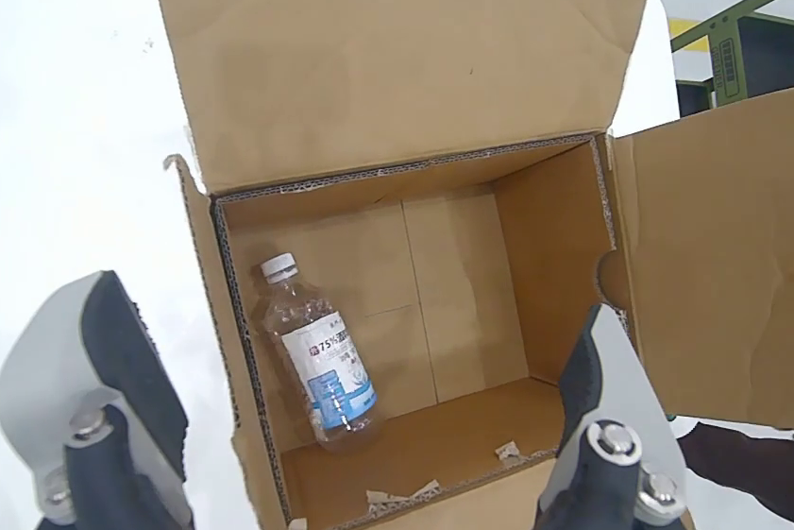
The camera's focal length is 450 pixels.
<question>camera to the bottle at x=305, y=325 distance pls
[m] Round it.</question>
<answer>0.39 m</answer>
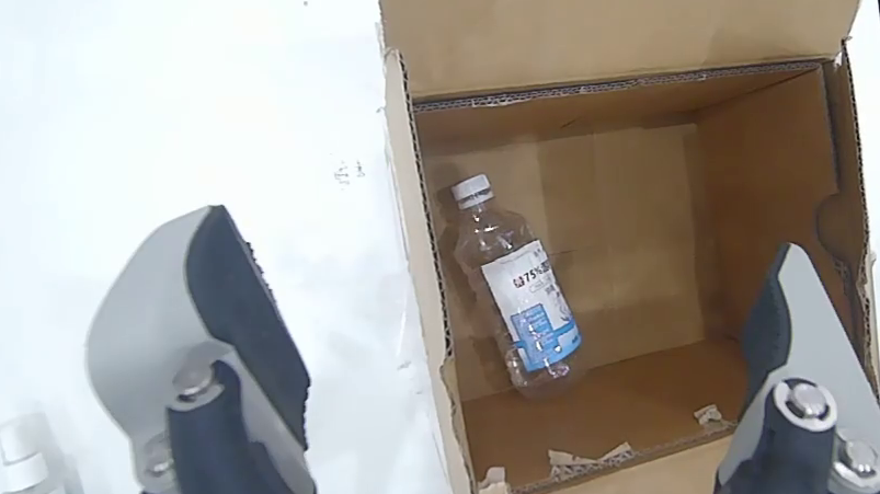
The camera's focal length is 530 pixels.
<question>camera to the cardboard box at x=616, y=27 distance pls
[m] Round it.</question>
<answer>0.29 m</answer>
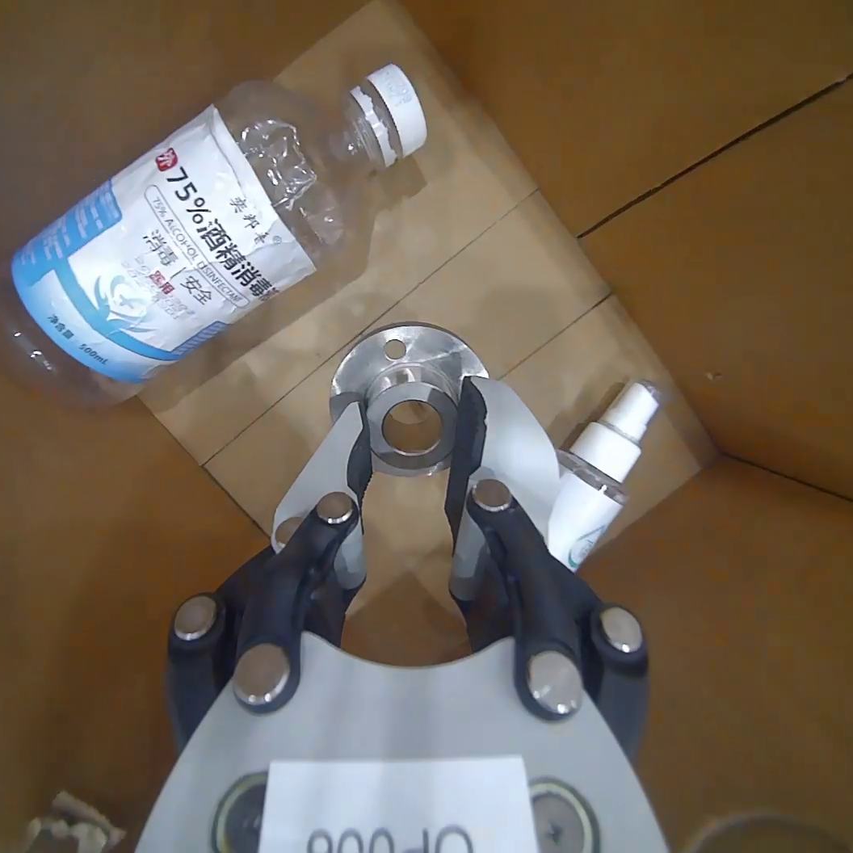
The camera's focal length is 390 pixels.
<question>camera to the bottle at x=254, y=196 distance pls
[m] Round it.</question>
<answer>0.13 m</answer>
